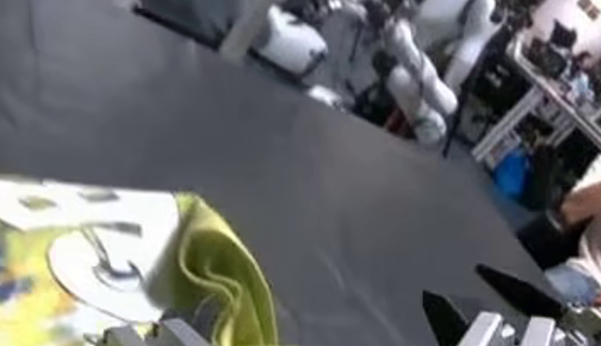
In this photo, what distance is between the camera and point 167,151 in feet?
1.510

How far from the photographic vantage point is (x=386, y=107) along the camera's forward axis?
2432mm

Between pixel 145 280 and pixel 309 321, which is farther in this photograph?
pixel 309 321

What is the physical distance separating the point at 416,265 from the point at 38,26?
0.427 m

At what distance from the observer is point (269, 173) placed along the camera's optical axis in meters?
0.535

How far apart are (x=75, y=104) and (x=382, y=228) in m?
0.332

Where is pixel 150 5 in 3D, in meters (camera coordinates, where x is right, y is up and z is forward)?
(-0.724, 0.805, 2.688)

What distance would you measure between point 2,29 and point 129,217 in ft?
0.655

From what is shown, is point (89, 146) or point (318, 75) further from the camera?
point (318, 75)

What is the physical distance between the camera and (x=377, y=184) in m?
0.668

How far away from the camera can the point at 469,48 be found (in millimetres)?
1964

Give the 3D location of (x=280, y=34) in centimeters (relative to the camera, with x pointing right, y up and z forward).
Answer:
(-10.0, 70.9, 287.0)

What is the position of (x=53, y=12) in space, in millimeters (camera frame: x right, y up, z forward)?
(-224, 145, 504)

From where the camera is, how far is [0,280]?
0.926ft

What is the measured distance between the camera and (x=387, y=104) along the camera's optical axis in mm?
2416

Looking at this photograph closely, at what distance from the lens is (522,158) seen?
383.9 centimetres

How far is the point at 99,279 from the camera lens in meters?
0.322

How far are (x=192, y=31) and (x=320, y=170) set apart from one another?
231.9 cm

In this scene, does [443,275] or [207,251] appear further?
[443,275]

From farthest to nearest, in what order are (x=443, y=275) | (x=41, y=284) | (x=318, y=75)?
(x=318, y=75), (x=443, y=275), (x=41, y=284)

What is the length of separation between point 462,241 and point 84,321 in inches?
20.36

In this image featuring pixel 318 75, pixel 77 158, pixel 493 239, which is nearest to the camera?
pixel 77 158

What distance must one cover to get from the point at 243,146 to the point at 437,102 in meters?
1.553
